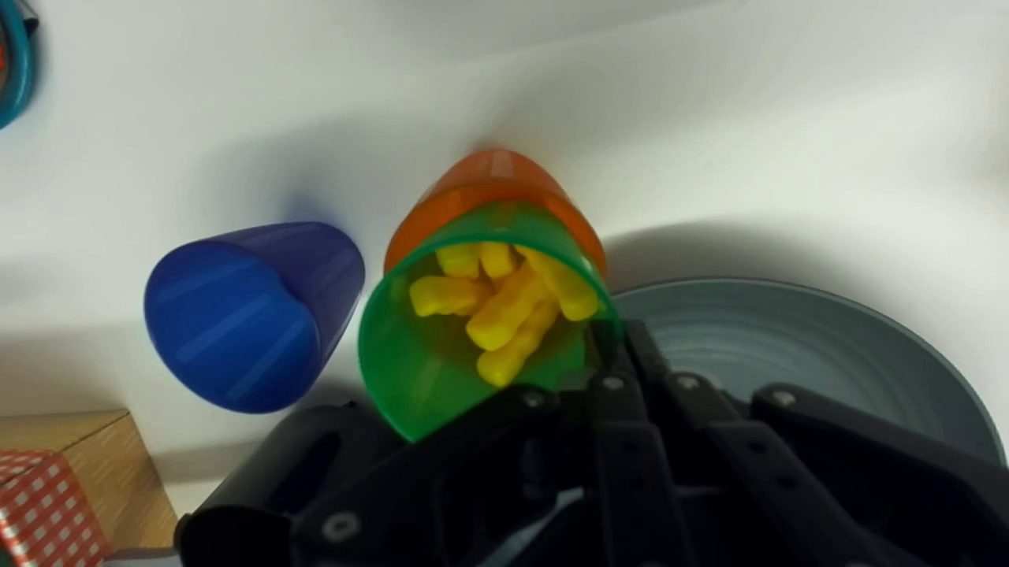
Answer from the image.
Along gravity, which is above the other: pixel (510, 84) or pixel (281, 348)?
pixel (281, 348)
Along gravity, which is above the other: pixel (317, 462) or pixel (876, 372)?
pixel (317, 462)
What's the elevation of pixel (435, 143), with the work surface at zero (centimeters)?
around 0.0cm
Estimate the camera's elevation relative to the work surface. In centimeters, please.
around 27.1cm
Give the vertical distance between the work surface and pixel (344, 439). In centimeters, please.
around 3.8cm
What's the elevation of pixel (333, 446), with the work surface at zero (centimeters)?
around 4.5cm
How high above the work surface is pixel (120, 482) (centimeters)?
around 3.2cm
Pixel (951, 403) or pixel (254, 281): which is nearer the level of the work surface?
pixel (254, 281)
